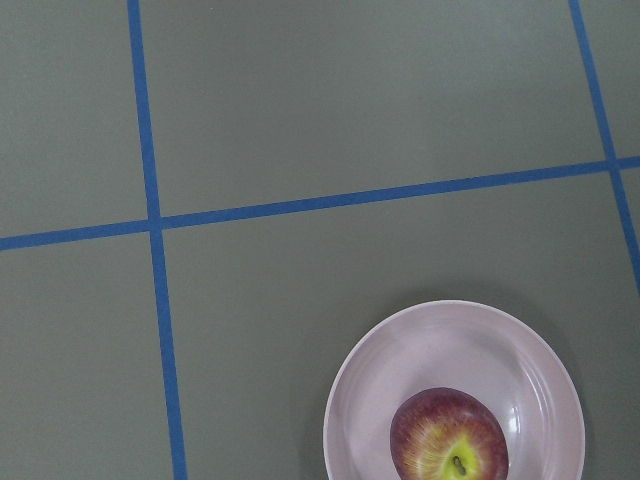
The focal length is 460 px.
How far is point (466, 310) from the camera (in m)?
0.37
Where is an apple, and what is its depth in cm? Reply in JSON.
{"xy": [447, 437], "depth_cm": 30.1}
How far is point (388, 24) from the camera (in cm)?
42.0
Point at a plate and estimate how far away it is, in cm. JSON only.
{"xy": [467, 347], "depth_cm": 38.0}
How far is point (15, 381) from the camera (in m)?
0.36
